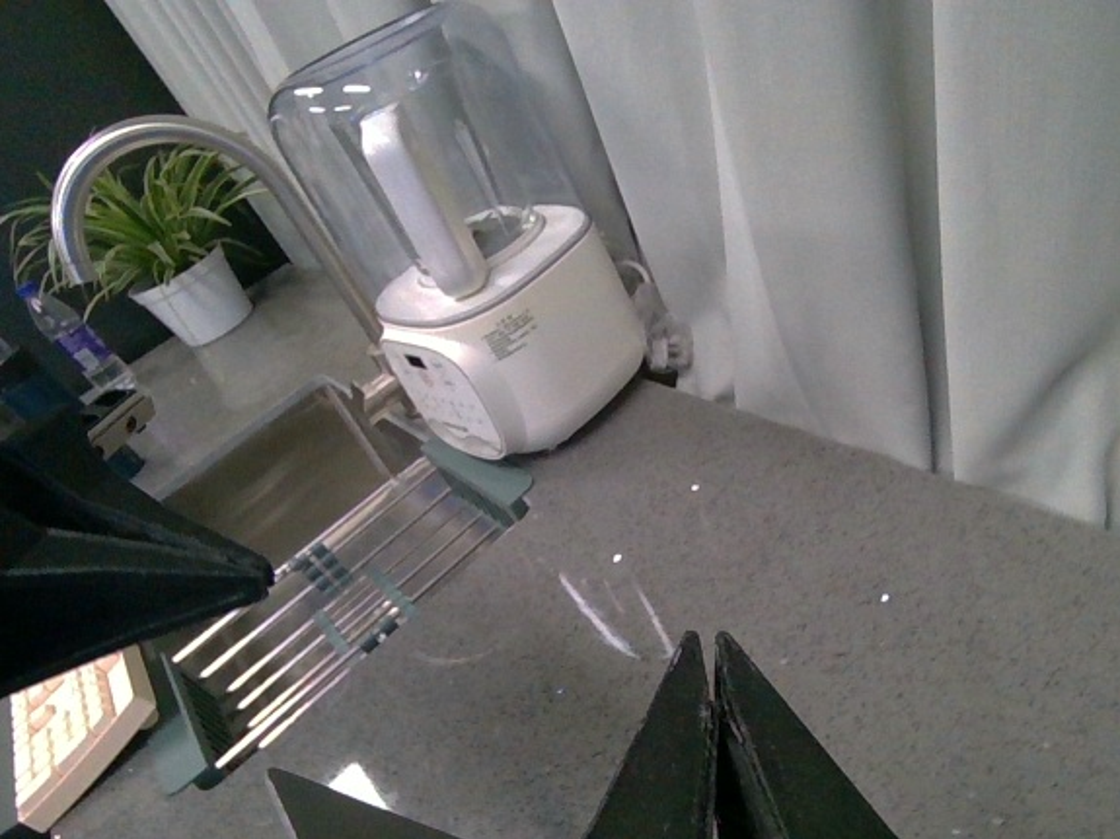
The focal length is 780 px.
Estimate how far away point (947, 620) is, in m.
0.471
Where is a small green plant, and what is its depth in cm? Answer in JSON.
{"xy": [152, 228], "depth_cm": 125.8}
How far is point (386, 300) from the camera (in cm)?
70.6
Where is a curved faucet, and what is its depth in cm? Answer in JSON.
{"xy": [131, 135], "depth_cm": 67.4}
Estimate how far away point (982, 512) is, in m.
0.519
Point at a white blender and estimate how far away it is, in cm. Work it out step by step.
Location: (410, 135)
Endpoints: (364, 38), (564, 438)
Apparent size = √((564 − 364)² + (438 − 38)²) = 447 px
True size ≈ 35.4 cm
Depth = focal length × true size ÷ apparent size = 780 × 35.4 ÷ 447 = 61.8 cm
